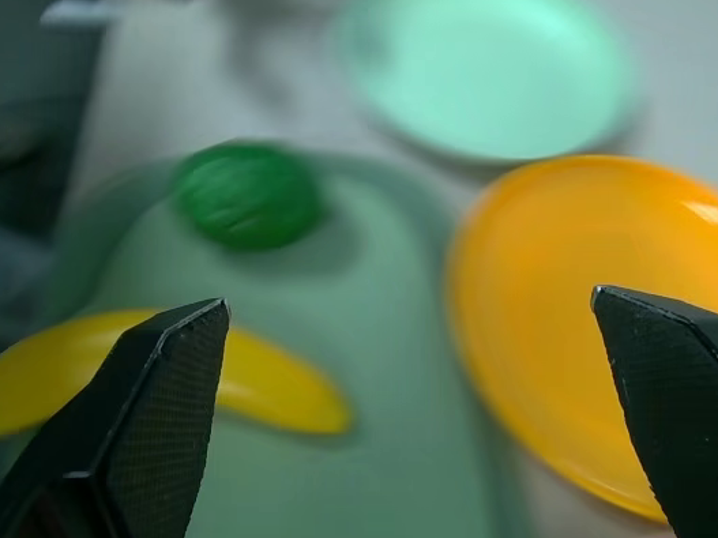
**Can you estimate how far the spot at pixel x=439, y=243 is from the spot at pixel x=556, y=165 in m? Reply in plain English.**
It comes to 0.083 m.

**Can you estimate how far the spot at pixel x=390, y=68 is from the spot at pixel x=275, y=164 in m? Reply in plain English.**
It comes to 0.150 m.

**Can you estimate how far the spot at pixel x=117, y=281 is from the spot at pixel x=571, y=162 in m? Reply in plain English.**
It comes to 0.248 m.

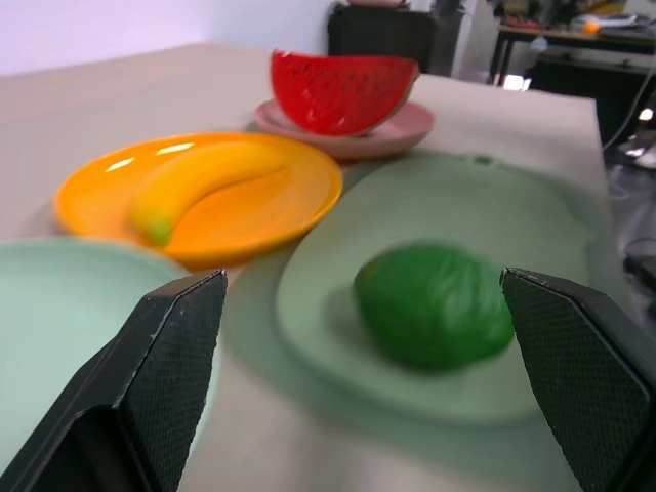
**Can you estimate how far the spot at pixel x=423, y=317 is from the spot at pixel x=261, y=447 in m? Reply in plain English.**
It comes to 0.079 m.

**Can you estimate how far the spot at pixel x=410, y=197 is from the spot at pixel x=525, y=194 in m? Reply in plain English.**
It comes to 0.100 m.

**Can you estimate how far the spot at pixel x=322, y=283 is from the spot at pixel x=424, y=19 in m? Reply in plain English.**
It comes to 1.182 m.

